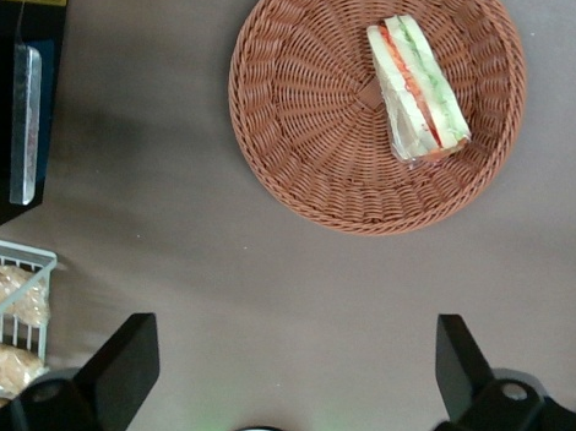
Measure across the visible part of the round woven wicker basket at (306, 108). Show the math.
Actual span ≈ 29.0 cm
Edges: (229, 87), (523, 87)
Span in pixels = 523 - 229 = 294 px
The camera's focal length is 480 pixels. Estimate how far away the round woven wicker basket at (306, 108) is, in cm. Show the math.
Distance from the camera = focal length × actual span / span in pixels = 480 × 29.0 / 294 = 47.3 cm
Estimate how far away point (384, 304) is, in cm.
60.8
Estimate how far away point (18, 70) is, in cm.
42.1
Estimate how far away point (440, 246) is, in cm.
57.9
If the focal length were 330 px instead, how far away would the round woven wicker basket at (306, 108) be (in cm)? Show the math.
Distance from the camera = focal length × actual span / span in pixels = 330 × 29.0 / 294 = 32.6 cm
